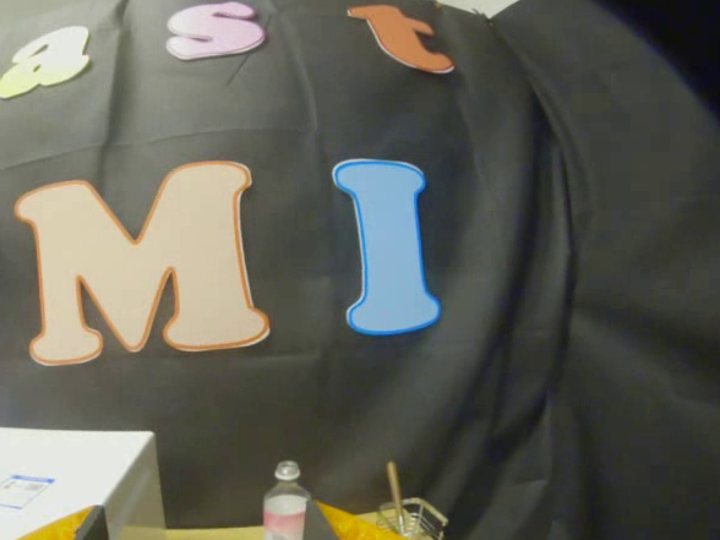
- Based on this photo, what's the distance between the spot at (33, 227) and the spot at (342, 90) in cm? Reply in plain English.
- In the real scene, the spot at (33, 227) and the spot at (342, 90) are separated by 57.5 centimeters, point to point.
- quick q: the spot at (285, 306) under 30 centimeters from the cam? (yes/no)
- no
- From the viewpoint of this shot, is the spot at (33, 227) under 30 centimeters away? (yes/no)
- no
